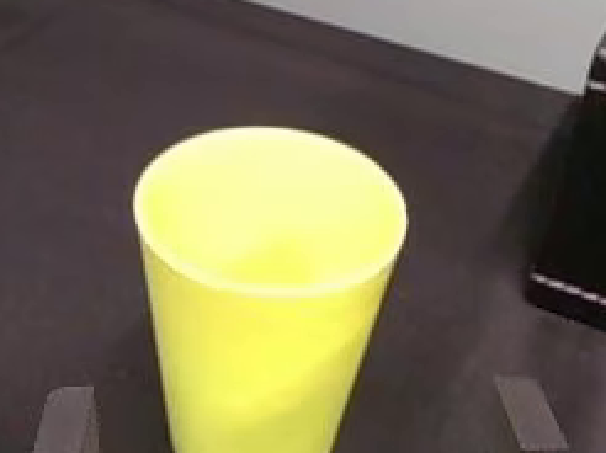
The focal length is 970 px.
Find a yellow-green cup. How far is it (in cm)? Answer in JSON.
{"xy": [274, 227], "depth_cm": 26.0}
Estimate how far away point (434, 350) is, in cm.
30.1
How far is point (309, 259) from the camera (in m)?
0.260
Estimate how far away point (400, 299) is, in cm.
32.0
